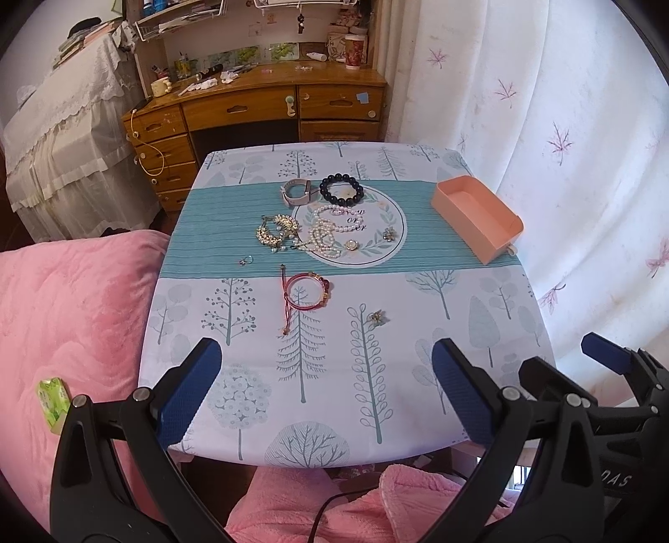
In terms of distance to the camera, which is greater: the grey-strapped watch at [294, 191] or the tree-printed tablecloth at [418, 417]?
the grey-strapped watch
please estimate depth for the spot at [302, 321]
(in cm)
34.6 centimetres
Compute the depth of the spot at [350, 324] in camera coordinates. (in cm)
34.6 centimetres
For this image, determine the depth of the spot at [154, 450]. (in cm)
4.1 centimetres
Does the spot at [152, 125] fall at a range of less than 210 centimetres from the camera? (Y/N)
Y
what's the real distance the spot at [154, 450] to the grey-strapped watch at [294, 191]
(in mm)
492 millimetres
